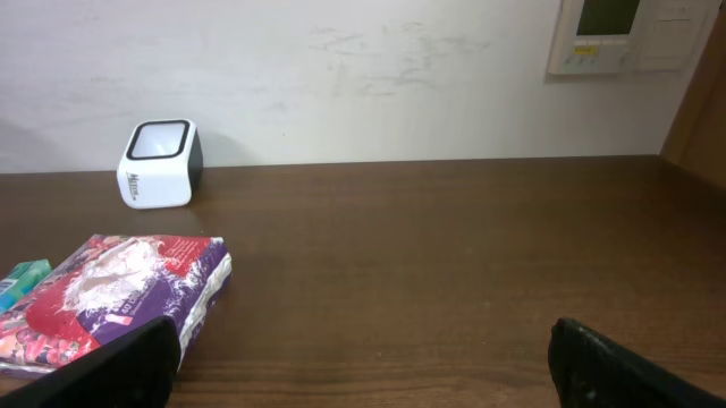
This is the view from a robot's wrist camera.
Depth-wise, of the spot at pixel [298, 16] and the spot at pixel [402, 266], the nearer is the spot at pixel [402, 266].
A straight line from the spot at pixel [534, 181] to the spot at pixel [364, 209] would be 10.7 in long.
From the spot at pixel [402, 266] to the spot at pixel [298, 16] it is 15.0 in.
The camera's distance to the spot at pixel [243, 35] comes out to 20.8 in.
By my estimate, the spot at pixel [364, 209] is 19.5 in from the camera.
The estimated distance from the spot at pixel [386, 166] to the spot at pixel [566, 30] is 13.3 in.
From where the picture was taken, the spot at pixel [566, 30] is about 21.4 in away.
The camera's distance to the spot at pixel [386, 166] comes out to 24.4 in.
